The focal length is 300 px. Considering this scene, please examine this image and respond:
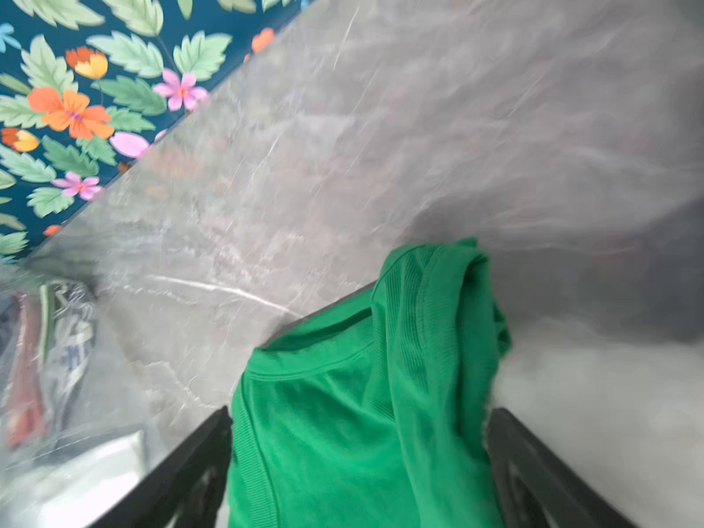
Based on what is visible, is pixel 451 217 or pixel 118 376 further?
pixel 118 376

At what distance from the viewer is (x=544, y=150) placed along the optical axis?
21.8cm

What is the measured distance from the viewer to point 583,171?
8.12 inches

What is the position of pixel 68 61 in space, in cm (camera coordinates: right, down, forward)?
(-31.4, -20.9, 31.8)

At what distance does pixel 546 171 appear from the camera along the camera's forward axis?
215 mm

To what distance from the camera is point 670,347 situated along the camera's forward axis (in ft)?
0.574

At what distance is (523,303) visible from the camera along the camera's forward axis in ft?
0.683

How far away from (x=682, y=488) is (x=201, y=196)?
458mm

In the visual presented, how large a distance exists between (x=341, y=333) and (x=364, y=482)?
0.099 m

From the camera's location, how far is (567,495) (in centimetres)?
6.2

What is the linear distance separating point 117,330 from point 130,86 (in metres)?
0.290

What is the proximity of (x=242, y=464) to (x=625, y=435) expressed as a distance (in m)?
0.267

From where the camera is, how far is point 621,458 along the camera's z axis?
0.577ft

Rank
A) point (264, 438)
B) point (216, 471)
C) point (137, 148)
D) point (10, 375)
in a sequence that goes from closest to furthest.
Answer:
point (216, 471), point (264, 438), point (10, 375), point (137, 148)

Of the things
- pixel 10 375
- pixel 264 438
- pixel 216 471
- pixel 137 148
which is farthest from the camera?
pixel 137 148

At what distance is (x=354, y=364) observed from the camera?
231mm

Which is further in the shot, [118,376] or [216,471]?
[118,376]

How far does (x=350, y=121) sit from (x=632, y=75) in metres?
0.213

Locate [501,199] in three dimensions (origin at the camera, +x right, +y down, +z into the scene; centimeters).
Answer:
(11.3, -4.6, 22.4)

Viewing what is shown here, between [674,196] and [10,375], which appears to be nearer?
[674,196]

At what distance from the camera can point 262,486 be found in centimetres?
23.9

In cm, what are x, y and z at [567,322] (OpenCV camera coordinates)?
(14.1, 3.5, 19.7)

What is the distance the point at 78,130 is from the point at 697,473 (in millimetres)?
647
